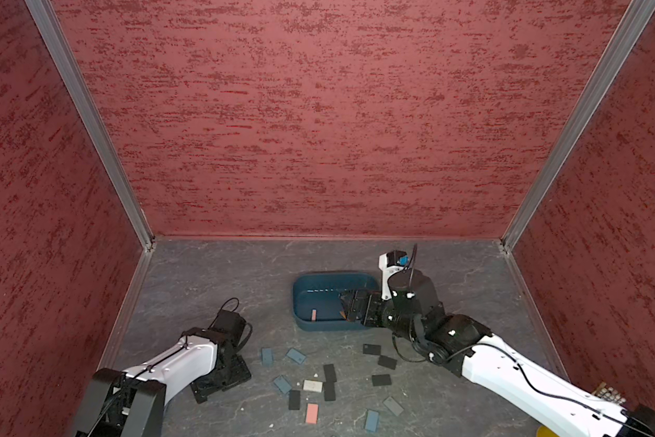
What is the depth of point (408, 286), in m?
0.584
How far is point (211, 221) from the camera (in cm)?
122.0
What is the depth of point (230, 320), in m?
0.768
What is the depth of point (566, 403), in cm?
45.5
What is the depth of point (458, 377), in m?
0.563
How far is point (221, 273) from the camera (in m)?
1.147
